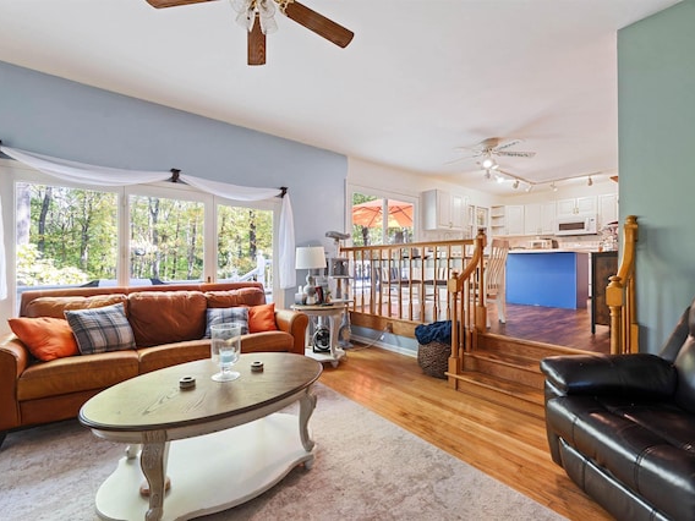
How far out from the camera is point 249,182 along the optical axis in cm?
417

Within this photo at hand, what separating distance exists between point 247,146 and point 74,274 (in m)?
2.36

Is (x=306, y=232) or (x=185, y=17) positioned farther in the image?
(x=306, y=232)

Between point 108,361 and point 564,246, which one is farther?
point 564,246

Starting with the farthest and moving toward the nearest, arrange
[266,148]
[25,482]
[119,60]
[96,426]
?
[266,148], [119,60], [25,482], [96,426]

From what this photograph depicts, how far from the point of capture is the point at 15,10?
7.12ft

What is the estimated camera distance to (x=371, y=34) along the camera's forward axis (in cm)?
242

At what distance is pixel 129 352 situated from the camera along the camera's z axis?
2494mm

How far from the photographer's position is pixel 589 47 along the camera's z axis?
2592 mm

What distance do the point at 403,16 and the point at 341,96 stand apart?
1.17 metres

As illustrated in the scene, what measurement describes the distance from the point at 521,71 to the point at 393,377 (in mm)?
3089

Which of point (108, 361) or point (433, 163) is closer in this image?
point (108, 361)

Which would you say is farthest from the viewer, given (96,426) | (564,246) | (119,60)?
(564,246)

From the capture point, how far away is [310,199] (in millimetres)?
4775

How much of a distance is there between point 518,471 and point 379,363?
1.99 metres

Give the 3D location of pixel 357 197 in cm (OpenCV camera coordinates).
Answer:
(17, -107, 555)

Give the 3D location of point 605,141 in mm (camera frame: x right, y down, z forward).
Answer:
(3552, -1647, 4547)

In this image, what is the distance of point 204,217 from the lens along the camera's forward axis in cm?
389

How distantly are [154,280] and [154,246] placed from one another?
38cm

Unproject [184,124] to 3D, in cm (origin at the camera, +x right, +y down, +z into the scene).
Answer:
(-185, -155, 368)

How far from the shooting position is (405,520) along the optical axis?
1.47m

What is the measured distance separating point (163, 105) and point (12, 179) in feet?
4.99

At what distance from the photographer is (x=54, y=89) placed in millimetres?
2954
